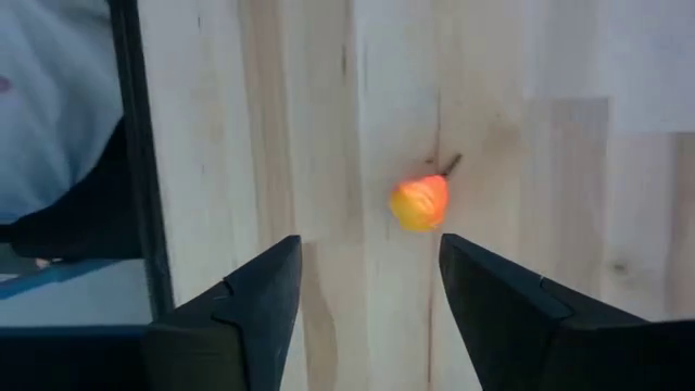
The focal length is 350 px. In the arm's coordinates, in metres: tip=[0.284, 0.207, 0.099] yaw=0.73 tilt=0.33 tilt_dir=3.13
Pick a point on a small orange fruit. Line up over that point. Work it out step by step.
Small orange fruit: at (419, 203)
Where the gripper would land: (400, 210)
Offset right in the picture ≈ 0.010 m
Offset up in the picture ≈ 0.005 m
Picture right, in the arm's axes = (cos(yaw), sin(yaw)) = (cos(0.73), sin(0.73)) = (0.745, 0.667)
Picture up, in the arm's axes = (-sin(yaw), cos(yaw)) = (-0.667, 0.745)
Move = offset right × picture right + offset up × picture up = 0.010 × (0.745, 0.667) + 0.005 × (-0.667, 0.745) = (0.004, 0.010) m
Goal = tip + move = (0.284, 0.207) + (0.004, 0.010) = (0.288, 0.217) m
Distance to move = √(0.004² + 0.010²) = 0.011 m
Lined up before moving (within 0.02 m)? 0.011 < 0.02, so yes
